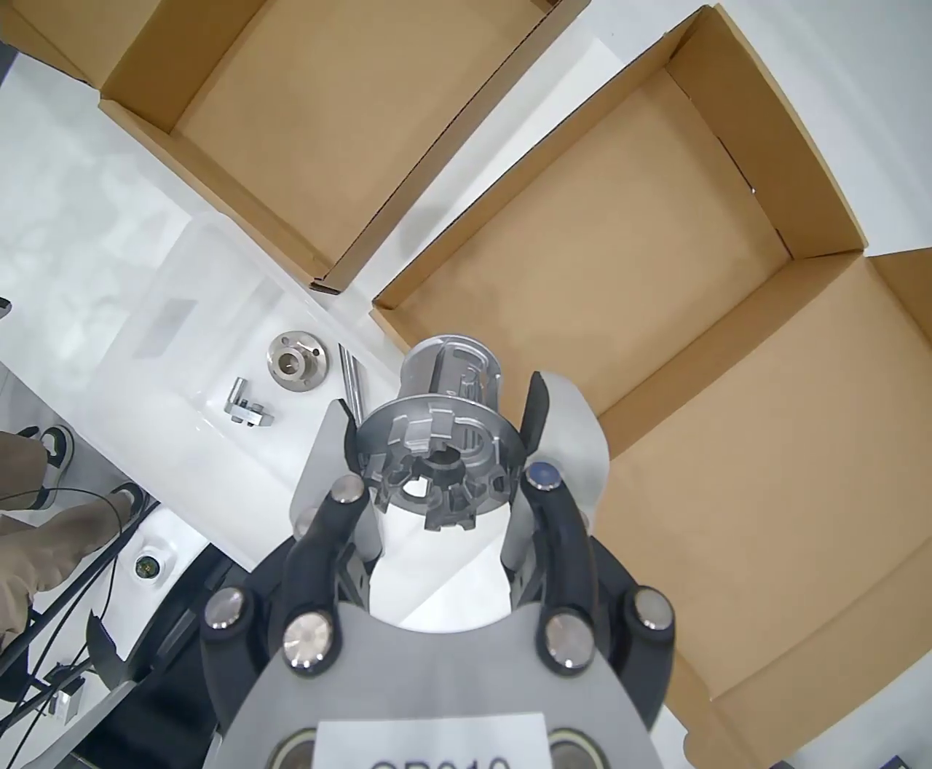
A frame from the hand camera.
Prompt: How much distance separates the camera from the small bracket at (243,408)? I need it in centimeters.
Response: Approximately 32.3 centimeters

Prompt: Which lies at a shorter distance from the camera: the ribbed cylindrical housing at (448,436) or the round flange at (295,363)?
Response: The ribbed cylindrical housing

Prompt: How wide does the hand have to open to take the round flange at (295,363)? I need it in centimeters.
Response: Approximately 5.4 centimeters

